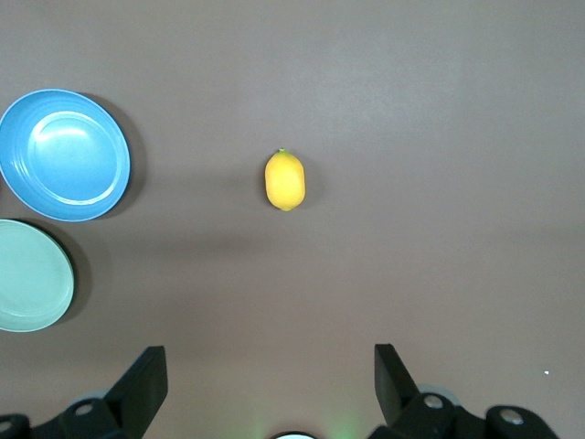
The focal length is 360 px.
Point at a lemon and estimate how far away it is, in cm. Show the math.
Pixel: (285, 178)
Edge pixels: (285, 149), (285, 210)
Apparent span = 210 − 149 = 61 px
True span ≈ 9.2 cm
Distance from the camera = focal length × true span ÷ apparent span = 360 × 9.2 ÷ 61 = 54.3 cm
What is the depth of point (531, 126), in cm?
55.2
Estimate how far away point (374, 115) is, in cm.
54.6
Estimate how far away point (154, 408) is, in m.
0.135
